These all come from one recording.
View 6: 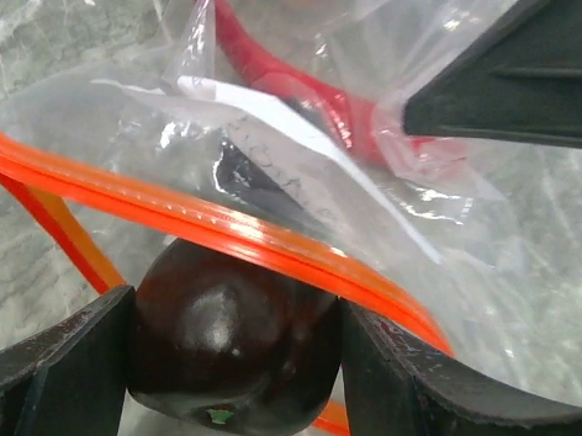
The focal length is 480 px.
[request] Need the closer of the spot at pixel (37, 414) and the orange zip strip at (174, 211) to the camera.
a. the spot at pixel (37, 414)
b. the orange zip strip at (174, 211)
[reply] a
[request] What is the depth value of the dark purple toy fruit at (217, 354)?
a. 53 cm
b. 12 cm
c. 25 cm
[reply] b
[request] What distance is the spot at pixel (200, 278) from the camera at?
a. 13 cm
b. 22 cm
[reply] a
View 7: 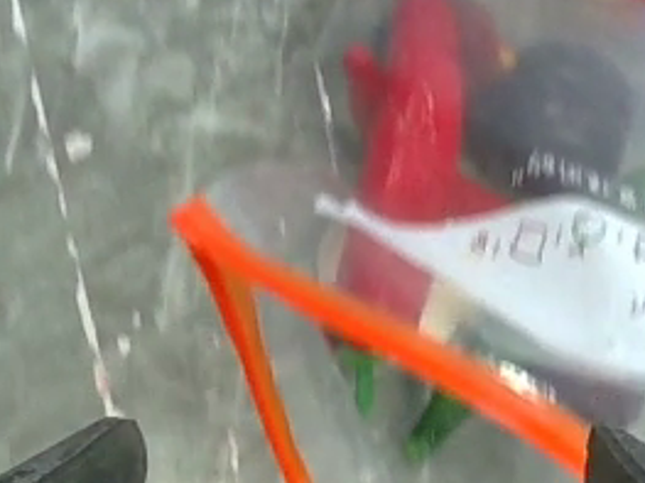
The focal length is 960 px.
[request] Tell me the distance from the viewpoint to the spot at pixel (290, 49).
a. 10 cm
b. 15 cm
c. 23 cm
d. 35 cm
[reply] d
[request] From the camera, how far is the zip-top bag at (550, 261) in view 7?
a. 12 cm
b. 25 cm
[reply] b
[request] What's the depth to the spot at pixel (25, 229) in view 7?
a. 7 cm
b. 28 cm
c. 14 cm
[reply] b
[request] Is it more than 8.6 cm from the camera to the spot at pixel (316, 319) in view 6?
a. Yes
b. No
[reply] a
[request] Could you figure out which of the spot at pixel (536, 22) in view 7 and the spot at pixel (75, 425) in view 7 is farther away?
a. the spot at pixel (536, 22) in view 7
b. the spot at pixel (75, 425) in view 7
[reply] a
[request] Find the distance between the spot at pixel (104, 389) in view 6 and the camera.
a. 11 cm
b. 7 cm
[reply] a
